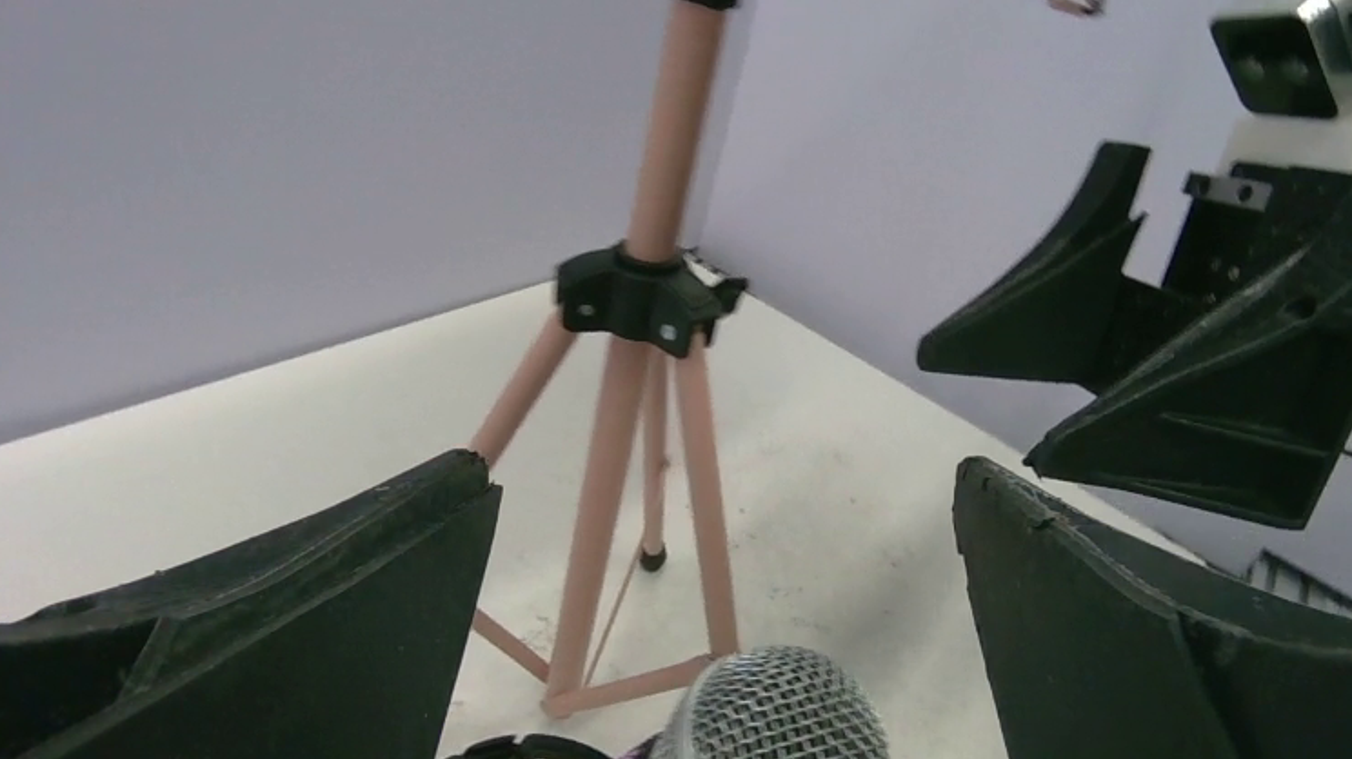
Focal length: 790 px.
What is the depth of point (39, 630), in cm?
6.2
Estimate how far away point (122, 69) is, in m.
0.474
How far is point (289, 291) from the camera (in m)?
0.633
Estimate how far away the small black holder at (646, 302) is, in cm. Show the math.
Actual size ≈ 6.2 cm
Opposite edges: (556, 274), (723, 317)
Size in the image = sqrt((723 - 556)^2 + (317 - 274)^2) = 172 px
Depth = focal length * actual size / size in the image = 790 * 6.2 / 172 = 28.5 cm
